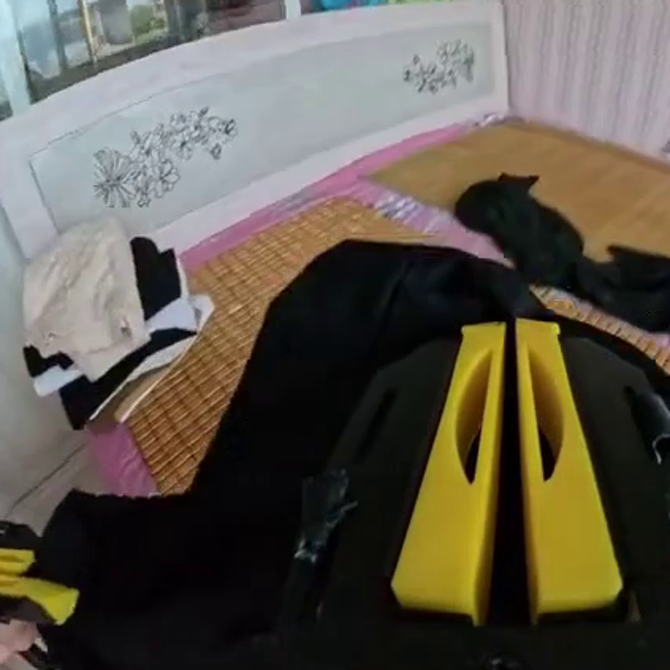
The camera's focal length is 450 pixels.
Find which of the spot at pixel [176, 276] and the spot at pixel [591, 575] lies farther from the camera. Reply in plain English. Answer: It's the spot at pixel [176, 276].
Which one is deeper in the image, the spot at pixel [290, 79] or the spot at pixel [561, 260]? Reply in plain English. Answer: Farther: the spot at pixel [290, 79]
Is the spot at pixel [314, 70] less than 3000mm out from the lens? True or false? Answer: true
How much distance separates the camera from the spot at pixel [590, 258] (mm)? Reply in plain English. Answer: The spot at pixel [590, 258] sits about 976mm away.
In three-dimensional space, how far apart are the spot at pixel [314, 70] and the spot at pixel [290, 79] (mm)? Reply in plain English. Answer: Straight line: 93mm.
What distance is the spot at pixel [585, 265] from the camera at (mm)? Reply in plain English. Answer: Maybe 959mm.
